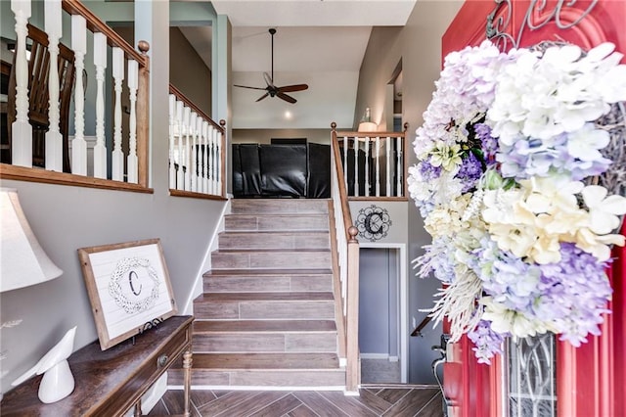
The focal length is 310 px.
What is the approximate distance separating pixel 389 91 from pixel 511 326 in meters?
5.36

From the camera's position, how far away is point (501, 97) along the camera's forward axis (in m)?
0.57

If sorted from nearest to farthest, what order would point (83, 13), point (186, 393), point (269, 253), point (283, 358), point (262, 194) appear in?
point (83, 13) < point (186, 393) < point (283, 358) < point (269, 253) < point (262, 194)

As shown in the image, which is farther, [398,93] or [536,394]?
[398,93]

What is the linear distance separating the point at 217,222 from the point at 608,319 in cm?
320

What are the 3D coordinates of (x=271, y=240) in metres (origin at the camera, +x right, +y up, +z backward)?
(-0.44, -0.34, -3.29)

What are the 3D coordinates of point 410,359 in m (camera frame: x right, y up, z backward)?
(1.19, -1.84, -3.80)

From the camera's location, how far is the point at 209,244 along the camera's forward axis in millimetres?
3094

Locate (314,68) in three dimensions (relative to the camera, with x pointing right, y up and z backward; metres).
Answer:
(0.04, 3.50, -7.75)

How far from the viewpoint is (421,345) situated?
136 inches

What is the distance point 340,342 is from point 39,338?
5.78 ft

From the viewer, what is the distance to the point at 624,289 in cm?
53

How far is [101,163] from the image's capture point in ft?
5.34

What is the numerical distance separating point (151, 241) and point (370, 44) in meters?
6.07

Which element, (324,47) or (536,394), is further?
(324,47)

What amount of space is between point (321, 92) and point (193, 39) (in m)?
3.72

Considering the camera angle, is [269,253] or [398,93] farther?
[398,93]

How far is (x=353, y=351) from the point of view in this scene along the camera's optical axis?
2143mm

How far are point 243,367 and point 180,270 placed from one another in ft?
2.87

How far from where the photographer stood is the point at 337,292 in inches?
103

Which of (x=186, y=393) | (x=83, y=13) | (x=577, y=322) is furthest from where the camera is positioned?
(x=186, y=393)

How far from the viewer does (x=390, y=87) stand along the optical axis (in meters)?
5.34

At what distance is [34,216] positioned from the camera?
1189 mm
